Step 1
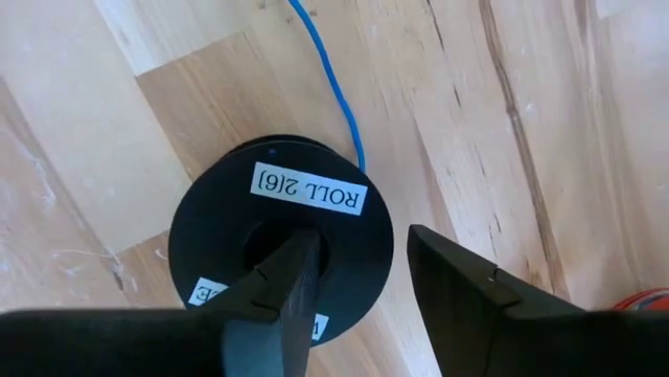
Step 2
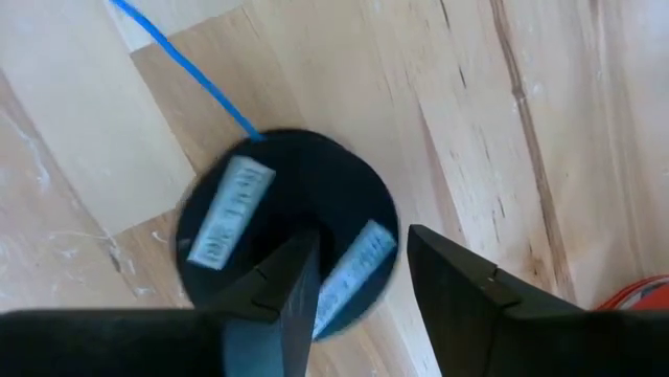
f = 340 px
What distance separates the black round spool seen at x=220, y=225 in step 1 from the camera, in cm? 9.7
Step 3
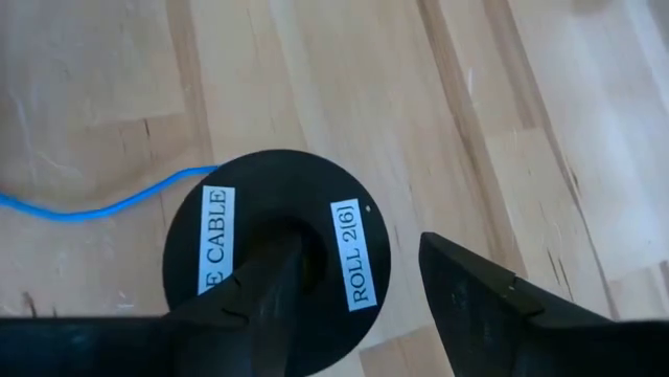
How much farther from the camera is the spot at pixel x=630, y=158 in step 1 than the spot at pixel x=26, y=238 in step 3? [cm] 3.3
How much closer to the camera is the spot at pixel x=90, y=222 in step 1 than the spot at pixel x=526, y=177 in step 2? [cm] 2.1
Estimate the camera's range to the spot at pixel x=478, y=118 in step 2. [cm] 12.3
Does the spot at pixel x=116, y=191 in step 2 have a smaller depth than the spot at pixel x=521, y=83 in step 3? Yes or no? yes
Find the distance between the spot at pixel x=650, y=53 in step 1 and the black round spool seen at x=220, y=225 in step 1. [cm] 17.3
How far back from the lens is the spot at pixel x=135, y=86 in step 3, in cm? 12.3
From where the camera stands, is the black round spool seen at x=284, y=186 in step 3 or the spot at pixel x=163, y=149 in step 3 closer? black round spool seen at x=284, y=186 in step 3
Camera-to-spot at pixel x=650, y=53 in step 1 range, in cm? 13.1
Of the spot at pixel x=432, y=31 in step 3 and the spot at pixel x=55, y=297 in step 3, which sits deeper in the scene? spot at pixel x=432, y=31 in step 3
